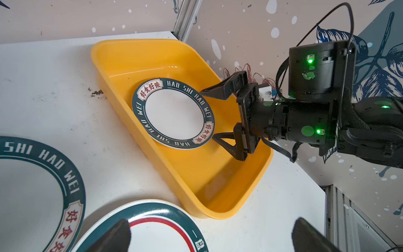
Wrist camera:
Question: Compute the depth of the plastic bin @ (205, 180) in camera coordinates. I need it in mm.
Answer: 332 millimeters.

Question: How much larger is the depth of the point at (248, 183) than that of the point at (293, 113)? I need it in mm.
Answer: 77 millimeters.

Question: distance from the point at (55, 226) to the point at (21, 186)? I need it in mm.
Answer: 61 millimeters.

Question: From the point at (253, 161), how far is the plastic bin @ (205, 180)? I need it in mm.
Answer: 123 millimeters.

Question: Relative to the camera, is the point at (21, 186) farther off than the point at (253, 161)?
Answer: No.

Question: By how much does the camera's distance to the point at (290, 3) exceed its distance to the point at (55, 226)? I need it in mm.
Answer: 210 millimeters.

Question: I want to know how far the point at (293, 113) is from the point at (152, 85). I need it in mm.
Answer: 290 millimeters.

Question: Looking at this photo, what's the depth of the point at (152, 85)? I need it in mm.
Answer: 384 millimeters.

